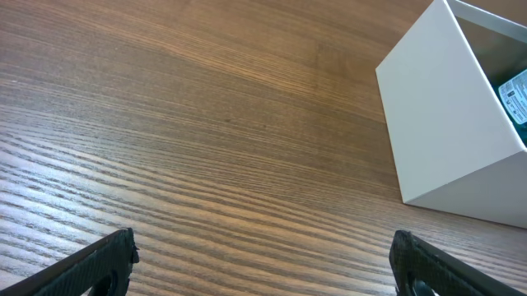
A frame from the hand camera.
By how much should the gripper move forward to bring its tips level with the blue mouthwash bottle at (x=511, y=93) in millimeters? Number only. 233
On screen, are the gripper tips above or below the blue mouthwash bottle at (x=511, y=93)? Below
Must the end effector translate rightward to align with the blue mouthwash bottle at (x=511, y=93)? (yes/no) Yes
